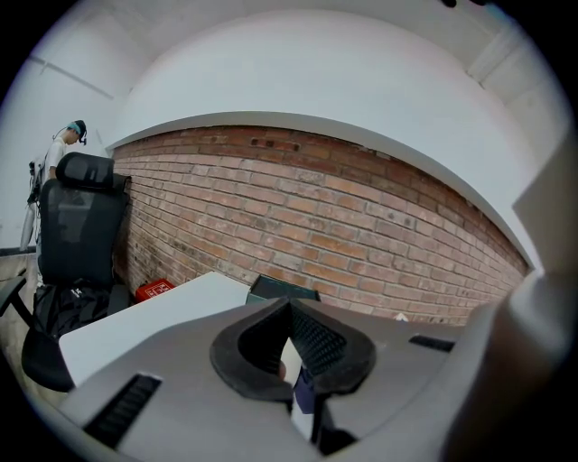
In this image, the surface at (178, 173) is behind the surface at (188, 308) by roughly 308 mm.
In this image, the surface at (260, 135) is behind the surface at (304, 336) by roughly 464 mm.
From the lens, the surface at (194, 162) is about 605 mm away.
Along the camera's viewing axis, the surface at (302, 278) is 530 mm out.
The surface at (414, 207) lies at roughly 455 mm from the camera.
